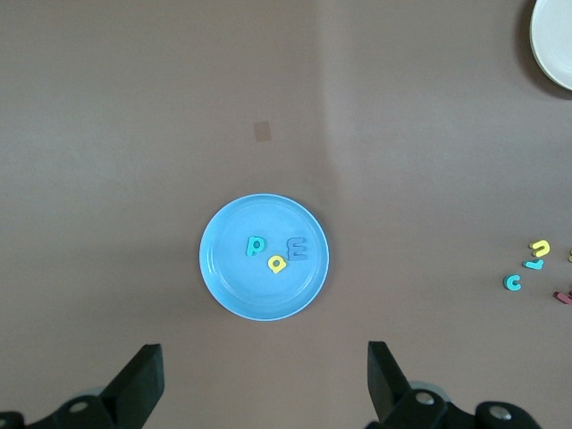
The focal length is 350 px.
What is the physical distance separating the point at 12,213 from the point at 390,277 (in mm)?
616

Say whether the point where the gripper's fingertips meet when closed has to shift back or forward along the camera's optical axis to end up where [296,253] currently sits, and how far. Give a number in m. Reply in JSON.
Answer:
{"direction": "forward", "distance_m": 0.382}

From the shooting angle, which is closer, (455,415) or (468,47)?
(455,415)

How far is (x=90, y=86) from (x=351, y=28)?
16.19 inches

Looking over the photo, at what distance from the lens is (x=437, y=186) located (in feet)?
1.768

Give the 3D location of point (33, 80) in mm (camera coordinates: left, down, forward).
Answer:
(397, -214, 534)

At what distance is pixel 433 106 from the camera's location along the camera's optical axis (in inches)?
20.80

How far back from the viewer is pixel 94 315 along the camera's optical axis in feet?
1.862

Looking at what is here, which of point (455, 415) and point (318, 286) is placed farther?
point (318, 286)

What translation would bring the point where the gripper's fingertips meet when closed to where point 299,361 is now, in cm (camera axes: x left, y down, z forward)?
(-2.8, 17.3, 40.4)

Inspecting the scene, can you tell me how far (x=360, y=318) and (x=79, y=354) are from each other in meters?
0.470

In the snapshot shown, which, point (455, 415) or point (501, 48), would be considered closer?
point (455, 415)

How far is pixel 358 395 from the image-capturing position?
0.572 m

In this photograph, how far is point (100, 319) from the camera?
1.864 feet

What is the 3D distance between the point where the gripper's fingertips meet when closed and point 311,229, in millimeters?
380

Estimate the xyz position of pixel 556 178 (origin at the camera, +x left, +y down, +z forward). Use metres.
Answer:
(-0.417, -0.062, 0.535)

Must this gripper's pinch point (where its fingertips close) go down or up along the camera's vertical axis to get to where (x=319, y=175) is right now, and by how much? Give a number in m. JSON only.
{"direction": "up", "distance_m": 0.129}

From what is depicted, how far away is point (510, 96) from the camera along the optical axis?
525 millimetres

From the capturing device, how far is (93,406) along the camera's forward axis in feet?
0.340

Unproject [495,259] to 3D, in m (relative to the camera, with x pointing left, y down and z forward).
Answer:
(-0.329, 0.066, 0.547)

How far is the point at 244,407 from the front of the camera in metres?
0.578

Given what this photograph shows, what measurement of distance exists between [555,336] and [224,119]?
24.94 inches

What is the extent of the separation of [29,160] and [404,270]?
0.621m

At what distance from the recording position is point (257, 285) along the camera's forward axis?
1.806 feet

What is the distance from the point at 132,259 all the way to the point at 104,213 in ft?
0.285
